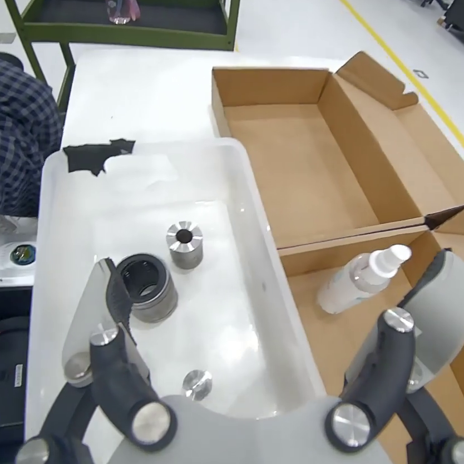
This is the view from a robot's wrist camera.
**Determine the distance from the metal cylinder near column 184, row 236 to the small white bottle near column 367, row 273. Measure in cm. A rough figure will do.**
19 centimeters

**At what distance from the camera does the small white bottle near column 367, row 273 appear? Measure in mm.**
229 millimeters

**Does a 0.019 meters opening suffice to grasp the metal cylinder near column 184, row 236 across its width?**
no

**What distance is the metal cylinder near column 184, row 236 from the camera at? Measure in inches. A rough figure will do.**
11 inches

